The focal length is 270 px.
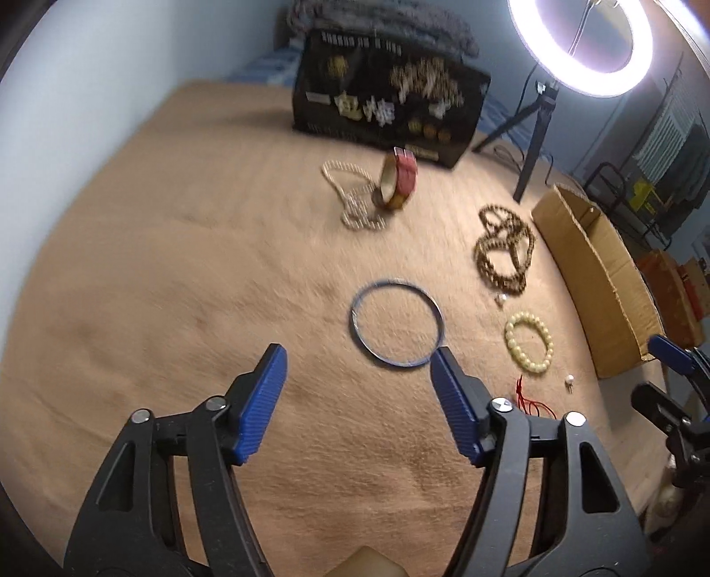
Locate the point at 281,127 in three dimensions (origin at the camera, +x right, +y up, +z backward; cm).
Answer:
(-10.0, 20.3, -31.4)

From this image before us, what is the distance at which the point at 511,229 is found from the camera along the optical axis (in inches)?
11.49

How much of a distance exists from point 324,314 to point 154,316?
123mm

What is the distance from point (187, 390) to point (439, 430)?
161mm

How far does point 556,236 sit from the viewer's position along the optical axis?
27.8 cm

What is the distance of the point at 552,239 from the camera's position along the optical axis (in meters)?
0.288

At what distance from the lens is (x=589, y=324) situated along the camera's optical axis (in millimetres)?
223

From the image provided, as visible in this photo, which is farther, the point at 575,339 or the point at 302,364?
the point at 575,339

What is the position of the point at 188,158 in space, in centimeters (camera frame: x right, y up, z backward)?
(-19.0, 13.9, -24.5)

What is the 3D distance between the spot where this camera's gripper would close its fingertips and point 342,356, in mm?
43

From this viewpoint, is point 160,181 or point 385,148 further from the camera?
point 385,148

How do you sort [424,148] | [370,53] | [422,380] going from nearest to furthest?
1. [422,380]
2. [370,53]
3. [424,148]

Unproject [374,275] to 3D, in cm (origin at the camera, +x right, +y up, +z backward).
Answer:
(1.4, 0.4, -21.1)

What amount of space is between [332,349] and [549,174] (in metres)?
0.640

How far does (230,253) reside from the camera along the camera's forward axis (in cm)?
19.3

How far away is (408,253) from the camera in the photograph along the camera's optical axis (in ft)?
0.763

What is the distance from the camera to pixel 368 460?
137 mm

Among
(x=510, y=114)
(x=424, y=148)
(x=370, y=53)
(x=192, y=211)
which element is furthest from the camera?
(x=510, y=114)

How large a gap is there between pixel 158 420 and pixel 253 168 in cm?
25.3

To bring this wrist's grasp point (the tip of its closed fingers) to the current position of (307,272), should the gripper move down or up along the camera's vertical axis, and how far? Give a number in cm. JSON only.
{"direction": "up", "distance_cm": 4.1}

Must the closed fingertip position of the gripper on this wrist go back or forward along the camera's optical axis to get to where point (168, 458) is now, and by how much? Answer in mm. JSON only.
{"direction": "back", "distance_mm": 74}

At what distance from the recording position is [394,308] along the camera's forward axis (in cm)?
19.9

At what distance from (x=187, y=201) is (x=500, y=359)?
30.5 centimetres

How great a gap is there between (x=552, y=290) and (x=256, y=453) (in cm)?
32.2

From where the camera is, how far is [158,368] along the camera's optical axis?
0.134m

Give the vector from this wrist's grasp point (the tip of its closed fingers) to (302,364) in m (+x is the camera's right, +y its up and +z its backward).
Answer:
(-0.033, -0.017, -0.031)

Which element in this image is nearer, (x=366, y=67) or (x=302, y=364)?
(x=302, y=364)
